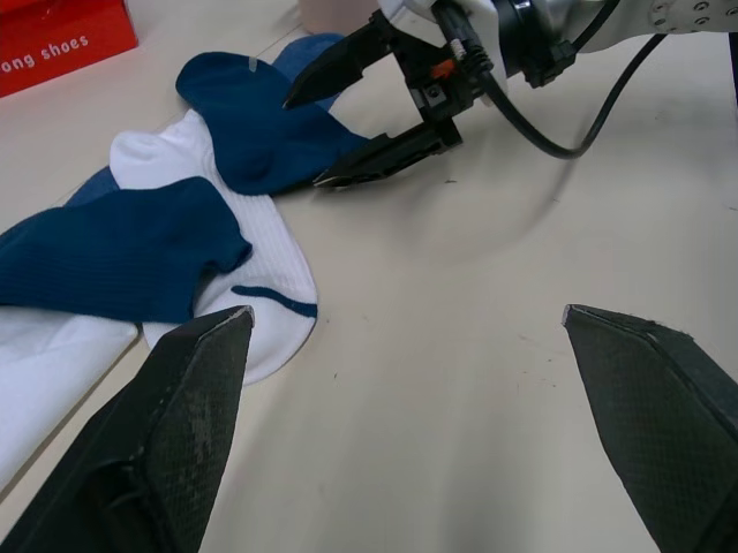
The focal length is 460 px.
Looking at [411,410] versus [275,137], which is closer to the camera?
[411,410]

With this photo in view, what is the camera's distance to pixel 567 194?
26.3 cm

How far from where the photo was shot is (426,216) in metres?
0.260

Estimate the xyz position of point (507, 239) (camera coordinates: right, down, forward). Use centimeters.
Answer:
(7.6, -2.0, 24.3)

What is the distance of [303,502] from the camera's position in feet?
0.529

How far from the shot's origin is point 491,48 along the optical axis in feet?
0.679

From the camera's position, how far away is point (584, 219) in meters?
0.248

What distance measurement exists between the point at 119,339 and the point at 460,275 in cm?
16.5

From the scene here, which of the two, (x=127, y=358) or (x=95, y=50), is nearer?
(x=127, y=358)

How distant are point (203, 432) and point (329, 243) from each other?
0.186 m

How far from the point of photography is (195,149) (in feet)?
1.048

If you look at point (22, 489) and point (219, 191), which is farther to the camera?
point (219, 191)

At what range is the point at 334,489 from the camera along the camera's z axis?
164 millimetres

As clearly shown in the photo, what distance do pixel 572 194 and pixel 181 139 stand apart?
26.4 centimetres

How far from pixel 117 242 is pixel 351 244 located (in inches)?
4.75

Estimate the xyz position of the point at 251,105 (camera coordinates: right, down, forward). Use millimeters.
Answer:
(-87, -129, 339)

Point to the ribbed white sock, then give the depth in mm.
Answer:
(268, 265), 238 mm

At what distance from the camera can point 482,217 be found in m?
0.256
